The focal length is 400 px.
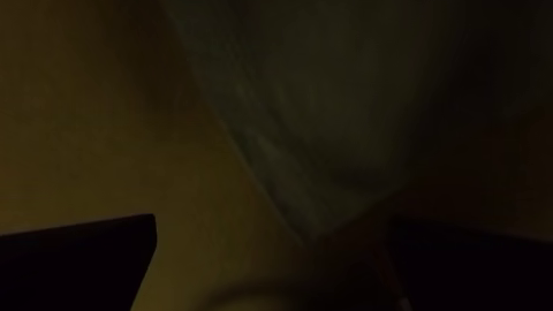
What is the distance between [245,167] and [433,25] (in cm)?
8.1

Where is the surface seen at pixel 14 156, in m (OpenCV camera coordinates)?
(-0.108, 0.002, 0.140)

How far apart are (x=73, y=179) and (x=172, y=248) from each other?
4.8cm

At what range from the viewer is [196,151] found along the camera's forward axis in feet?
0.452

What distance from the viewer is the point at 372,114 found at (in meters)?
0.133

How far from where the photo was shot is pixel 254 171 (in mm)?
140

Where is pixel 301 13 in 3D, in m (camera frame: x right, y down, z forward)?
(0.008, -0.045, 0.121)

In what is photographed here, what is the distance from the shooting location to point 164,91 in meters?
0.130

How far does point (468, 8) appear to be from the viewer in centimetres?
11.9

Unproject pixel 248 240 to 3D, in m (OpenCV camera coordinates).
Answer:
(-0.011, 0.033, 0.151)

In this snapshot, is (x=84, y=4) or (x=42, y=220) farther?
(x=42, y=220)

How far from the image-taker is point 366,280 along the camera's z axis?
0.158m

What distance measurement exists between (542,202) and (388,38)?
0.102 metres

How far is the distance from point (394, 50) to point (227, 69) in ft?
0.183

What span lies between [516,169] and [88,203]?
0.565 ft

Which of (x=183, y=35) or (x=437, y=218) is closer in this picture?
(x=183, y=35)

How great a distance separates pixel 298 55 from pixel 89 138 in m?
0.082

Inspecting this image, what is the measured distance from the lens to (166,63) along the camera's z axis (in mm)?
127

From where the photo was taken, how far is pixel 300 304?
163 mm

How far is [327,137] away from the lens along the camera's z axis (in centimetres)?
13.6

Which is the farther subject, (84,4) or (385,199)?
(385,199)
